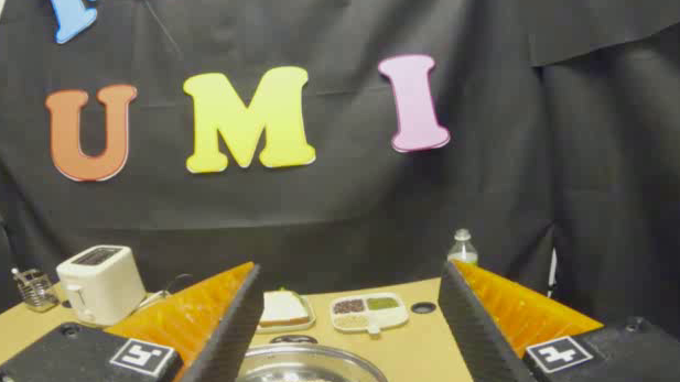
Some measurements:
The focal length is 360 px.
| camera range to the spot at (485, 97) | 1003 mm |
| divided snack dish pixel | (368, 310) |
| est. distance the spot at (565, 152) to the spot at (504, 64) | 376 mm |
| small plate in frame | yes |
